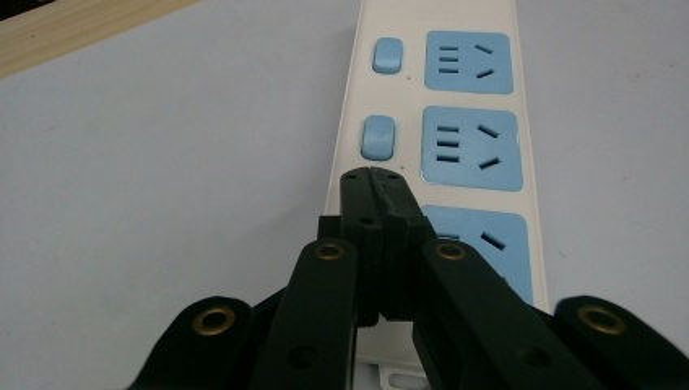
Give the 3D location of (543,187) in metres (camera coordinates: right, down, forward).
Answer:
(0.084, -0.003, 0.149)

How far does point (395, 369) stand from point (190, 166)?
0.127 metres

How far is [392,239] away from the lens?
0.079m

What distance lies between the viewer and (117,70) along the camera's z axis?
0.199 meters

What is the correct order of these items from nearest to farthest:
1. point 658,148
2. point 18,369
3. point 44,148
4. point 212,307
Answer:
point 212,307 → point 18,369 → point 658,148 → point 44,148

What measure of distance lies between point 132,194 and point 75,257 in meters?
0.034

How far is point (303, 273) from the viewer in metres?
0.066

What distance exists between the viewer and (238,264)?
144 mm

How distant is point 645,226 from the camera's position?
13.9 centimetres

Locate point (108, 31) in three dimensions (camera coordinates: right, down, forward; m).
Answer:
(-0.166, -0.115, 0.245)

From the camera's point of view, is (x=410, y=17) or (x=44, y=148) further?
(x=44, y=148)

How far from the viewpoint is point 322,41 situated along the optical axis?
0.197 m

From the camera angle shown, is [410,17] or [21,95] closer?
[410,17]

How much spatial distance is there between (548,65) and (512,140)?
0.270ft

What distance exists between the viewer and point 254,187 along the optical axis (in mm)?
159

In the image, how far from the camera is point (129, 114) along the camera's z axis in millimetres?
184

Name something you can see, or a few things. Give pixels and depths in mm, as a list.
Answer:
- blue switches (377, 137): 128 mm

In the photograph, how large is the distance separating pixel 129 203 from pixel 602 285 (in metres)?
0.198
